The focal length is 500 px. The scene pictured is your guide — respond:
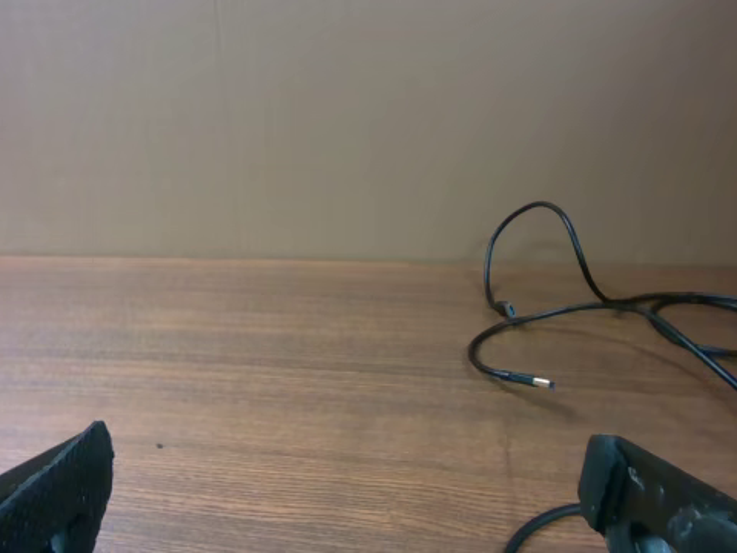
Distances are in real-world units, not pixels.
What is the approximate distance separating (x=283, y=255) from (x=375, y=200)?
0.469ft

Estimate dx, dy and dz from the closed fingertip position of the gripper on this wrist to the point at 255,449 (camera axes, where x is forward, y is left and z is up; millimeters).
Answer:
(253, 77, -87)

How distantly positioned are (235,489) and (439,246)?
15.62 inches

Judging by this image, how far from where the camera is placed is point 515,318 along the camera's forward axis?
49.6cm

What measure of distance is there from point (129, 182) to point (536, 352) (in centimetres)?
52.1

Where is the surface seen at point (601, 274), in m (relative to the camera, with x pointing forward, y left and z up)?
(0.587, -0.271, 0.003)

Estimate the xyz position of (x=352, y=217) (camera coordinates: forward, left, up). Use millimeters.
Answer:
(620, 20, 74)

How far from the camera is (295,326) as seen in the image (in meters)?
0.496

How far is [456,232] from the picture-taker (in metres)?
0.618

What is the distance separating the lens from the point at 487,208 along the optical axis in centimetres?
60.1

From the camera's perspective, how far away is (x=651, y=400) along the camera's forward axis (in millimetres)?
388

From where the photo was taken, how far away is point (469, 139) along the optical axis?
567 mm

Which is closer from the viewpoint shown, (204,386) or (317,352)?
(204,386)

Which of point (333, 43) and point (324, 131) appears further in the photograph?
point (324, 131)

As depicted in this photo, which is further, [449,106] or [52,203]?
[52,203]

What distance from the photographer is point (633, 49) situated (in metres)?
0.513

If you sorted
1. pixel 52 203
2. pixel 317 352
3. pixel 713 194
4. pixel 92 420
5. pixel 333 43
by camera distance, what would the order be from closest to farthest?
pixel 92 420 → pixel 317 352 → pixel 333 43 → pixel 713 194 → pixel 52 203

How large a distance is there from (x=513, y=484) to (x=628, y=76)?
438 millimetres

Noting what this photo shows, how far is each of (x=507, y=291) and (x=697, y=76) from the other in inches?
11.54

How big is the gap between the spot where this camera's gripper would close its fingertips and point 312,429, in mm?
284

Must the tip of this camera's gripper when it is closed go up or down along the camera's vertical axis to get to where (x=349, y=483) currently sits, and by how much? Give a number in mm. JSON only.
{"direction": "down", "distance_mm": 99}

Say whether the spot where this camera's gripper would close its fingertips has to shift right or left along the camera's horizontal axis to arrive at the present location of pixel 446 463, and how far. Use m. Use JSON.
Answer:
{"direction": "right", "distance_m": 0.055}

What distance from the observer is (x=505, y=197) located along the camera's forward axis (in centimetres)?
59.4

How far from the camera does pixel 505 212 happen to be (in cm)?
60.1

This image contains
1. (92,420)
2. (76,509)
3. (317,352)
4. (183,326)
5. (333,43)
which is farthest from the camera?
(333,43)

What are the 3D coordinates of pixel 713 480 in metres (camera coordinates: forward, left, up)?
(0.319, -0.218, -0.129)

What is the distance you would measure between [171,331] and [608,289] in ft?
1.536
